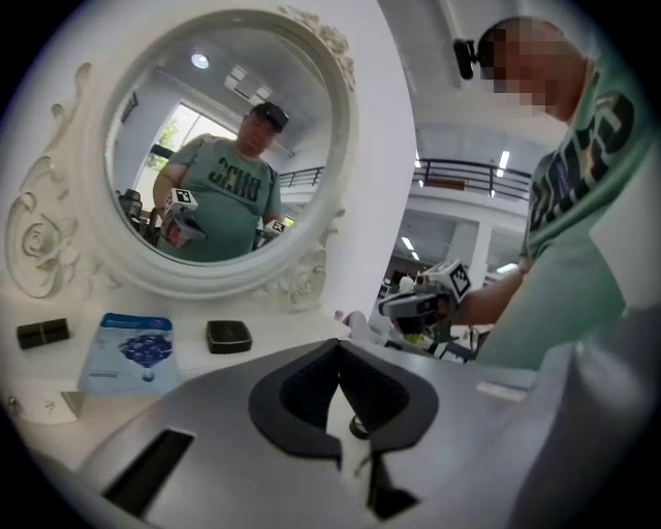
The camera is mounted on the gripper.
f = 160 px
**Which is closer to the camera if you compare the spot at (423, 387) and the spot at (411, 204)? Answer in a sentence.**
The spot at (423, 387) is closer.

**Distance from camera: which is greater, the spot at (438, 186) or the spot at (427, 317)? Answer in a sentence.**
The spot at (438, 186) lies farther out.

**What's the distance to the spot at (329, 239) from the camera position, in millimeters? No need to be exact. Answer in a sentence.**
I'd estimate 445 millimetres.

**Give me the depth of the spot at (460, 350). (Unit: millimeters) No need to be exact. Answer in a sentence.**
I'd estimate 1435 millimetres.

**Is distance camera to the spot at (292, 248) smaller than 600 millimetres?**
yes

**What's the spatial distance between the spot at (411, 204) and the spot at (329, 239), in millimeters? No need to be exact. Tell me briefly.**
About 2795 millimetres apart.

